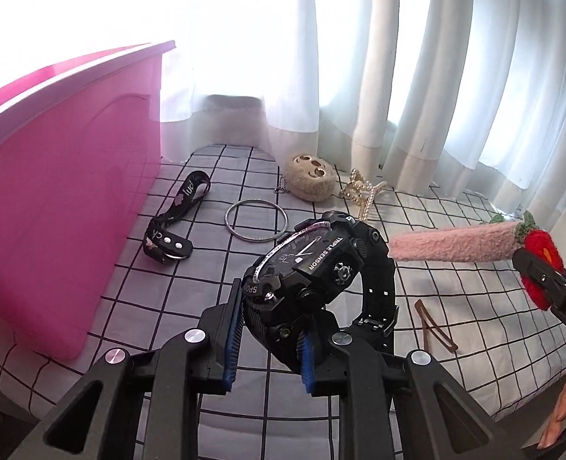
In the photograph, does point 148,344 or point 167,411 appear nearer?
point 167,411

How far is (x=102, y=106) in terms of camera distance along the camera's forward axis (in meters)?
0.143

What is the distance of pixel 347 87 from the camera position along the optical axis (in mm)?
330

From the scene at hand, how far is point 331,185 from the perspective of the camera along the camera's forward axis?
0.327 metres

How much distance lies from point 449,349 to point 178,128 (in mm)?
439

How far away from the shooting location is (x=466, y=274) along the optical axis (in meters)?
0.283

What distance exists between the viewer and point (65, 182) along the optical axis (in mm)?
121

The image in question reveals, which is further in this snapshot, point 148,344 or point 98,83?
point 148,344

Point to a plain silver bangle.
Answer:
[256,220]

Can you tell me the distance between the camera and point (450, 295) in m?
0.256

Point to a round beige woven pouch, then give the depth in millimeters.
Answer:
(310, 177), 318 millimeters

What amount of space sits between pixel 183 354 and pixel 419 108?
0.384 metres

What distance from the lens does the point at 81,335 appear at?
155 mm

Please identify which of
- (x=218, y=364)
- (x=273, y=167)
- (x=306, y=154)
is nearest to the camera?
(x=218, y=364)

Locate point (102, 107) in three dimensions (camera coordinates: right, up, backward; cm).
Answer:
(-13.1, 8.9, -14.3)

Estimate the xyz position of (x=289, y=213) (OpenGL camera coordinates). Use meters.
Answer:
(0.008, 0.020, -0.319)

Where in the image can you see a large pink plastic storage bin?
[42,200]

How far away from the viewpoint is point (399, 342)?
0.691 feet

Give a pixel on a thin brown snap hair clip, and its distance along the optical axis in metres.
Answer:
[434,327], 0.225 metres

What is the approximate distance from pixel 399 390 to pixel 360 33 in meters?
0.372

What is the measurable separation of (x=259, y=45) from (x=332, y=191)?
9.00 inches
